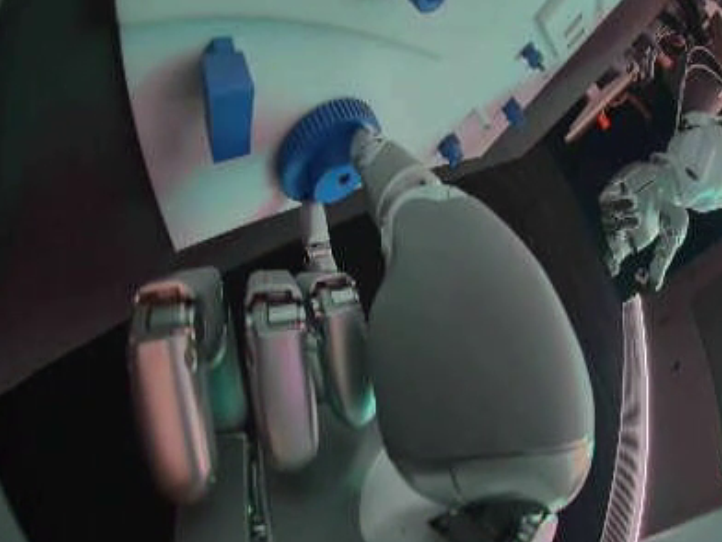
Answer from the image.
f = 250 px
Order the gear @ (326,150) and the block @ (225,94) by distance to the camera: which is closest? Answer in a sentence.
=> In the depth comparison of the gear @ (326,150) and the block @ (225,94), the closer one is the block.
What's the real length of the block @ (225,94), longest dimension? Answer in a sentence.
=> Tip to tip, the block @ (225,94) measures about 3 centimeters.
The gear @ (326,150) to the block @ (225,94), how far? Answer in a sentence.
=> The distance of the gear @ (326,150) from the block @ (225,94) is about 7 centimeters.
